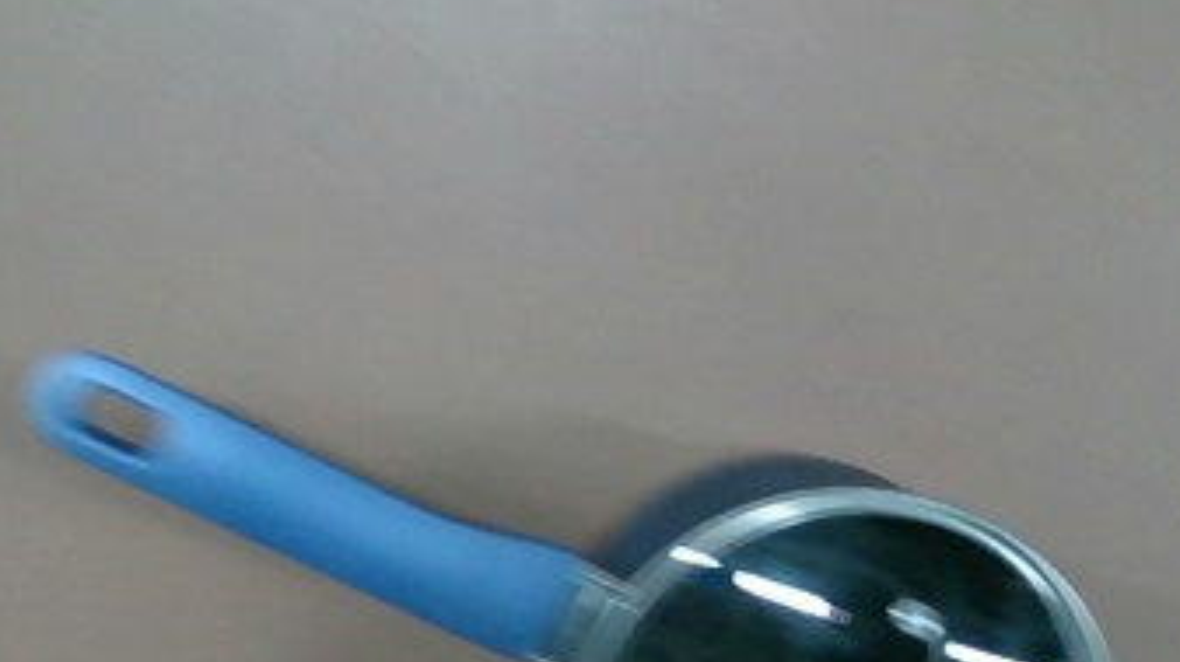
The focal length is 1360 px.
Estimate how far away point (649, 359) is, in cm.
47.2
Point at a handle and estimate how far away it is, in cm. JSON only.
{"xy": [502, 590], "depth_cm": 40.9}
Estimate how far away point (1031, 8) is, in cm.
45.0
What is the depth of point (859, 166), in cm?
46.0
